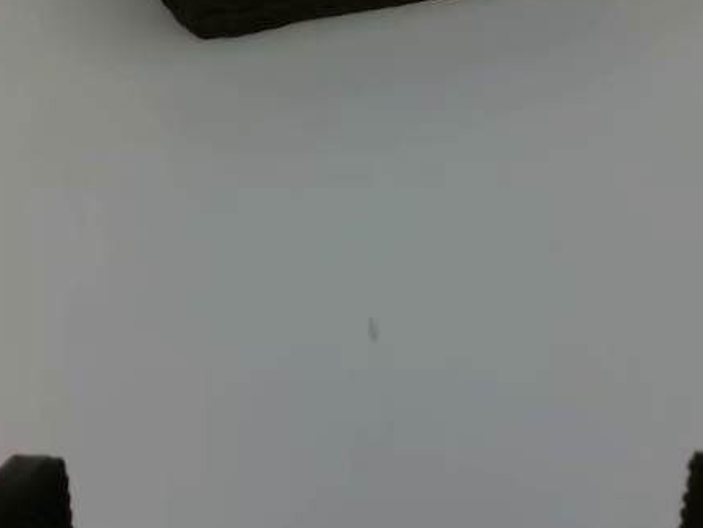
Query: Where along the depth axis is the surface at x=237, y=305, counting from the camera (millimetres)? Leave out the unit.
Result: 412
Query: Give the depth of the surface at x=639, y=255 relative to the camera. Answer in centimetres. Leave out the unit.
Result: 42.0
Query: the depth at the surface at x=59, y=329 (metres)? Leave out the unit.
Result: 0.406
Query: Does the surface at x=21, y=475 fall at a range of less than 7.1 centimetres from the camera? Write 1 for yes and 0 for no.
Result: 0
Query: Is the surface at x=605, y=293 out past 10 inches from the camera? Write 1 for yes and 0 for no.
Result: 1
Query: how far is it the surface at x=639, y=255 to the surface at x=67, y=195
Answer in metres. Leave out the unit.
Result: 0.255
